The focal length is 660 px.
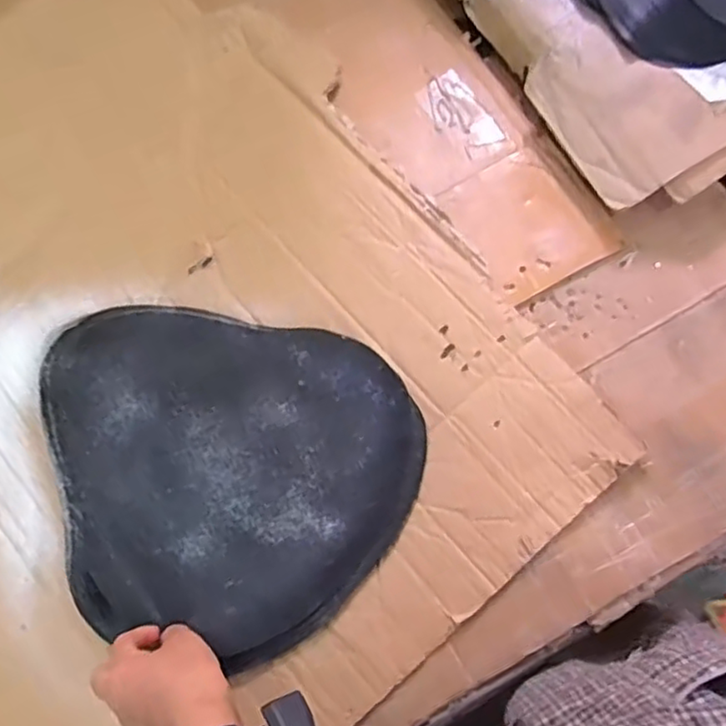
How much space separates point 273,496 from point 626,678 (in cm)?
34.0

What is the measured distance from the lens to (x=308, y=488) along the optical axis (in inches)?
24.47

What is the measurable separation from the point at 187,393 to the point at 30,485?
0.578ft

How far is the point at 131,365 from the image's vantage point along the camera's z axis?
2.225ft

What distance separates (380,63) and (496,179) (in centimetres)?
22.4

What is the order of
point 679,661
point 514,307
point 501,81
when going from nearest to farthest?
point 679,661 < point 514,307 < point 501,81

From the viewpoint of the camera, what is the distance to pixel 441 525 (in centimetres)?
60.8

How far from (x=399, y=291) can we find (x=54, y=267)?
14.07 inches

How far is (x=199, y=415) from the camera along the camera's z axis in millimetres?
654

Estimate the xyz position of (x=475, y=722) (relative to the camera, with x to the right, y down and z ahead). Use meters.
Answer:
(0.157, 0.505, 0.877)

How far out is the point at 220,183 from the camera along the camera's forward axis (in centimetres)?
73.4

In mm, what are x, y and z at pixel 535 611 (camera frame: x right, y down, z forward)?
(159, 229, 583)

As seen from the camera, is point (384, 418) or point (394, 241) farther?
point (394, 241)

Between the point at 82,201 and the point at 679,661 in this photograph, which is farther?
the point at 82,201

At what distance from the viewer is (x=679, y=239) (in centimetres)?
70.0

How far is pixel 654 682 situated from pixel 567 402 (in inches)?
10.59

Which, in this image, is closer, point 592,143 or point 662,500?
point 662,500

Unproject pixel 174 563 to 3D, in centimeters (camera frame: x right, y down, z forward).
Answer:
(-17.1, 18.4, 60.2)

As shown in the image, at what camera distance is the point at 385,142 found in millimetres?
765

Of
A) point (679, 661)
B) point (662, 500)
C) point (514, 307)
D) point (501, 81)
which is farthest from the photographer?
point (501, 81)

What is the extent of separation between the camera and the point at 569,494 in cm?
60.3

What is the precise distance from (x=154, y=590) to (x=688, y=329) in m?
0.578

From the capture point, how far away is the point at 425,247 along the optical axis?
2.290ft
